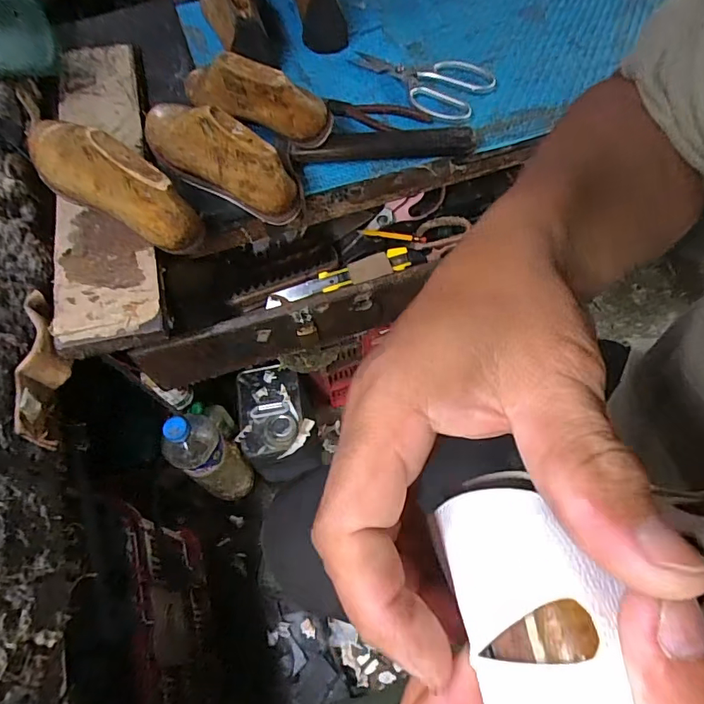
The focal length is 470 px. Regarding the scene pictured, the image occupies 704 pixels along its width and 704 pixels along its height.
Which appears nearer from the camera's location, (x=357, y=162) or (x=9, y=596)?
(x=9, y=596)

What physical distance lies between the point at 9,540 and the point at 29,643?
7.3cm

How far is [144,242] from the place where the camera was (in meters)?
0.485

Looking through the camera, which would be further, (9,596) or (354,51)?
(354,51)

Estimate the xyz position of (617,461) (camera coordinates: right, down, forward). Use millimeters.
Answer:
(66, 27, 118)

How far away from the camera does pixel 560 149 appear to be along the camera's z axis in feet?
0.782

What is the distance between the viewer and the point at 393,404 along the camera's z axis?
142 millimetres

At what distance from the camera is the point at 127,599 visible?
588 mm

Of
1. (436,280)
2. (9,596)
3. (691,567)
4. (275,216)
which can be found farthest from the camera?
(275,216)

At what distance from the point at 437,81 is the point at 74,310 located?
1.737 ft

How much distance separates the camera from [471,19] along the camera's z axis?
70.1 cm

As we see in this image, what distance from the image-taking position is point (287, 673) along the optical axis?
0.765 meters

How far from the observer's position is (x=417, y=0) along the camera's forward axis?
73.3 centimetres

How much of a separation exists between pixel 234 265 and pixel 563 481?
0.600 m

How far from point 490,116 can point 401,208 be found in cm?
16.4

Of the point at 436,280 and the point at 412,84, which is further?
the point at 412,84

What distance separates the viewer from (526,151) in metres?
0.621

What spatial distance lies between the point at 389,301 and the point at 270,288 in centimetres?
16.5

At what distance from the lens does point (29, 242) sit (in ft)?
1.537

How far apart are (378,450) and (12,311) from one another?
43.7 centimetres

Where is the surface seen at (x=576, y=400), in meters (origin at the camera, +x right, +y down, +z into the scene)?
(0.062, 0.013, 0.130)

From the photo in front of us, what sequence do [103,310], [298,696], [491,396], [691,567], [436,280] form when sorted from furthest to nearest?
[298,696] → [103,310] → [436,280] → [491,396] → [691,567]

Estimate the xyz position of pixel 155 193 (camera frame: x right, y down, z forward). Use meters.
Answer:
(-0.182, -0.147, 0.438)
